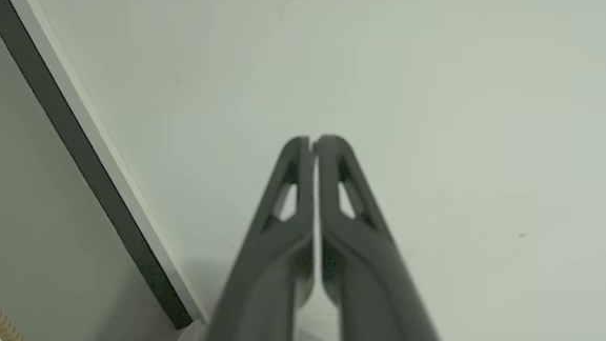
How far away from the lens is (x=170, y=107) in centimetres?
67.9

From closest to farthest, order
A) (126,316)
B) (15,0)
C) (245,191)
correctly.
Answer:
(15,0), (245,191), (126,316)

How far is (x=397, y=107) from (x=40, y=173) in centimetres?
47.9

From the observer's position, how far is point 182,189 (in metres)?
0.768

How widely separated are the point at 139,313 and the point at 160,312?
5.9cm

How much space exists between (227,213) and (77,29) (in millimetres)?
334

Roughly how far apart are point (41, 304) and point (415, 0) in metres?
0.596

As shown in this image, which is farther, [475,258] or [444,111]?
[475,258]

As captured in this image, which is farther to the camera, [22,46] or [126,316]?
[126,316]

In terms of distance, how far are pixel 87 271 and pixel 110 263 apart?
0.179ft

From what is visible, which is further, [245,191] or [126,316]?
[126,316]

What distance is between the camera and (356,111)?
0.647 m

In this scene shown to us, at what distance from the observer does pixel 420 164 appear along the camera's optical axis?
68.7cm

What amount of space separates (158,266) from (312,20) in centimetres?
50.8

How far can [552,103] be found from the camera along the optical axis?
0.609 metres

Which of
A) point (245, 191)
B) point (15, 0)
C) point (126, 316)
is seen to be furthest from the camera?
point (126, 316)

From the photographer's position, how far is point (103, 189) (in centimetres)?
78.0

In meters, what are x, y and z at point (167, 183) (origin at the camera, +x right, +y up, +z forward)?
(-0.199, -0.018, 0.764)

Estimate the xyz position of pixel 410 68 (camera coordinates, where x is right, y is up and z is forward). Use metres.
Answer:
(0.129, 0.122, 0.603)

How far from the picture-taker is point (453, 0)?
1.794ft

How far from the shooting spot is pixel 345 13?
0.570 m

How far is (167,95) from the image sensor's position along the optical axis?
66.7cm

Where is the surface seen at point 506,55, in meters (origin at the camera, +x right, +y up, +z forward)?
(0.235, 0.133, 0.579)
